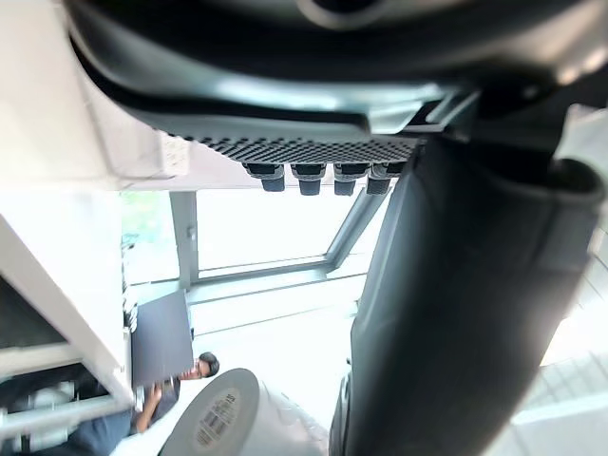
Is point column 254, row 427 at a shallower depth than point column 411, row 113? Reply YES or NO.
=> NO
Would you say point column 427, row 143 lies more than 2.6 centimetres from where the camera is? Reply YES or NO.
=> YES
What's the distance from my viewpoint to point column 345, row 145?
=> 6.7 centimetres, roughly.
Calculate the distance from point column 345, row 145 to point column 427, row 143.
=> Best guess: 2.0 centimetres.
